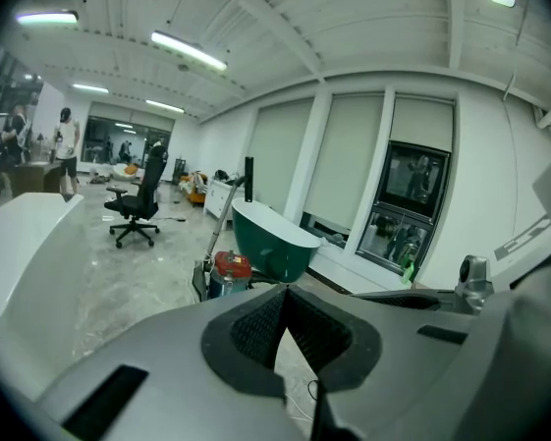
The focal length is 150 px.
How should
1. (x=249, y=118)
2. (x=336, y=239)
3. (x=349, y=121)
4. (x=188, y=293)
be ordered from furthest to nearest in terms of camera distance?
1. (x=249, y=118)
2. (x=336, y=239)
3. (x=349, y=121)
4. (x=188, y=293)

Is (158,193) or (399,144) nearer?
(399,144)

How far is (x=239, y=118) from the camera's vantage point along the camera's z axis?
3.16 meters

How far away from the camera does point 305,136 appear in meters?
1.92

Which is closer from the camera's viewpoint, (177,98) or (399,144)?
(399,144)

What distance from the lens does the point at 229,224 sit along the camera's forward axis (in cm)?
283.6

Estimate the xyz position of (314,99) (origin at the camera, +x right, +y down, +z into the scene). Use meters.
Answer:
(0.569, -1.811, 1.778)

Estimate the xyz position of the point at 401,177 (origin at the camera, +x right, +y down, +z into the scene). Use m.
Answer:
(1.436, -0.482, 1.328)

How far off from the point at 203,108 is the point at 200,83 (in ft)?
4.34

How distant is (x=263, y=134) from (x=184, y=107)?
10.723ft

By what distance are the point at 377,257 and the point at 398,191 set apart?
2.715ft

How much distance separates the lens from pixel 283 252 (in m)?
1.48

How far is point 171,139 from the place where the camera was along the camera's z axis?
13.561 feet

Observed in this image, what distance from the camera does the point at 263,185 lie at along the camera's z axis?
2.75 meters

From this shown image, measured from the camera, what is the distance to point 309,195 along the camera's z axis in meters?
2.10

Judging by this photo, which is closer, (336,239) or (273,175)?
(336,239)

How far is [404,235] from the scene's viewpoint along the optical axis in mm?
1338

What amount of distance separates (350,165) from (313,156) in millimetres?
522

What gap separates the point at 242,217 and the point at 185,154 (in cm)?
477.5

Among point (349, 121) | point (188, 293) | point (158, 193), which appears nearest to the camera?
point (188, 293)

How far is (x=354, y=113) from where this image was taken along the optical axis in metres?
1.56

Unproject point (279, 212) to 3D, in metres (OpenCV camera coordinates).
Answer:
(0.066, -0.133, 2.495)

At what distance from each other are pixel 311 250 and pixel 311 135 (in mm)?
1571
